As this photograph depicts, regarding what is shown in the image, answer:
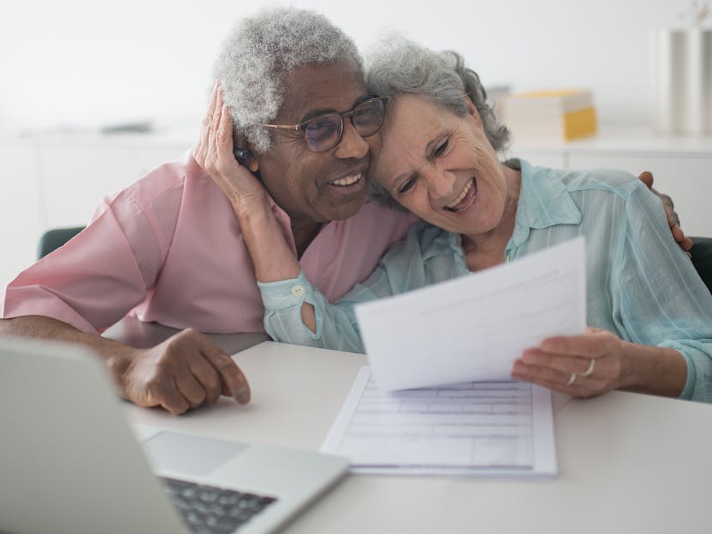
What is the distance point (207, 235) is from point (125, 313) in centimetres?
20

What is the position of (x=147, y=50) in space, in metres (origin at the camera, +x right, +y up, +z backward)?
(-0.88, 0.91, -3.97)

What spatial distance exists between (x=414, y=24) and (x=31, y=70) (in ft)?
6.45

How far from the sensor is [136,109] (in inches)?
160

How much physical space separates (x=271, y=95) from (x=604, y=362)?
730 millimetres

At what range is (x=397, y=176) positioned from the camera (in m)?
1.71

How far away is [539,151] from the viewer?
2776 millimetres

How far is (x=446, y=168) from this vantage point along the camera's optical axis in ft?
5.55

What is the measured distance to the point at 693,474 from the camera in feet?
3.25

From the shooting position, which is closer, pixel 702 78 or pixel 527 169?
pixel 527 169

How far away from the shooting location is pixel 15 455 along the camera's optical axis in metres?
0.87

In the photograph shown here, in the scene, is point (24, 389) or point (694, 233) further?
point (694, 233)

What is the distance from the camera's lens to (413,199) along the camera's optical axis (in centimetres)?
173

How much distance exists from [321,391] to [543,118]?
1.76 m

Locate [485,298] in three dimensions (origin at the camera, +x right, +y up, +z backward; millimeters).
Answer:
(140, -35, -1033)

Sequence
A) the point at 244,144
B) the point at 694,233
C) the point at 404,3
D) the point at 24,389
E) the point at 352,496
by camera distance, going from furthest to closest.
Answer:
the point at 404,3
the point at 694,233
the point at 244,144
the point at 352,496
the point at 24,389

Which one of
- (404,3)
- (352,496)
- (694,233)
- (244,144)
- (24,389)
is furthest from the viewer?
(404,3)

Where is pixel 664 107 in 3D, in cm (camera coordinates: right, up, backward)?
(91, 47, -283)

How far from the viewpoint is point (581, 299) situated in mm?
1080

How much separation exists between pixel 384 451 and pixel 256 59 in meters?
0.78

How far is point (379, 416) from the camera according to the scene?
118 cm

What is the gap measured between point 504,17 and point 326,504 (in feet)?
8.37

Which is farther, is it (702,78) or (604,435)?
(702,78)
